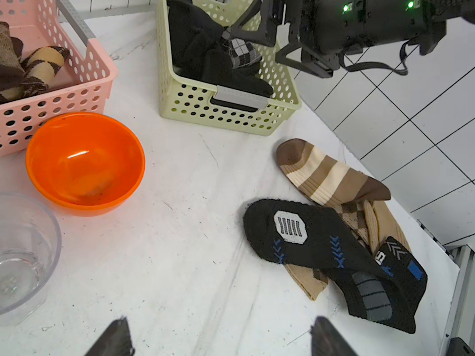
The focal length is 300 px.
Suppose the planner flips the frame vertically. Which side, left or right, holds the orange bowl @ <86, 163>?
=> left
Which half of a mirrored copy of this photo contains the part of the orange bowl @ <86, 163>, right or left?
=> right
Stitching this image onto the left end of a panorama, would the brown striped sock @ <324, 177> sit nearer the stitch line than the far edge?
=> yes
